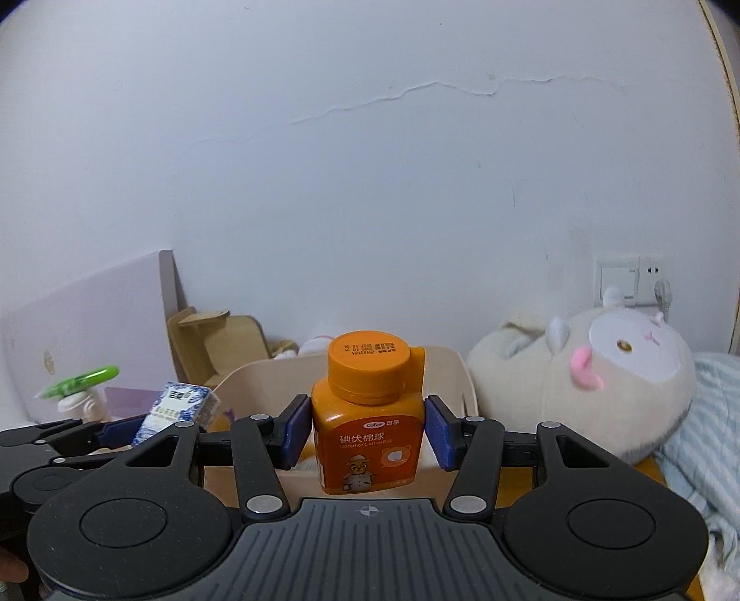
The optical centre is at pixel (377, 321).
What are the coordinates, in m, of the blue-and-white tissue pack in a camera-centered frame with axes x right, y down, z forward?
(-0.133, 0.054, 0.213)

pos of the cream plush relative to cam, x right, y down, z forward, in m
(0.226, 0.047, 0.263)

Please provide the camera-relative position of the orange bottle as an (x, y, z) triple in m, using the convention x right, y down, z forward.
(-0.001, 0.029, 0.125)

